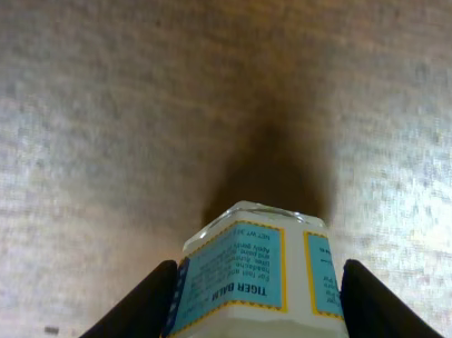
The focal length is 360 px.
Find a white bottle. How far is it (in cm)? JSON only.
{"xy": [255, 300], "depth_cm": 6.6}
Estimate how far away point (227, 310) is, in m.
0.07
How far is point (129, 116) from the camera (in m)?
0.08
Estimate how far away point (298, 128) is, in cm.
8.1
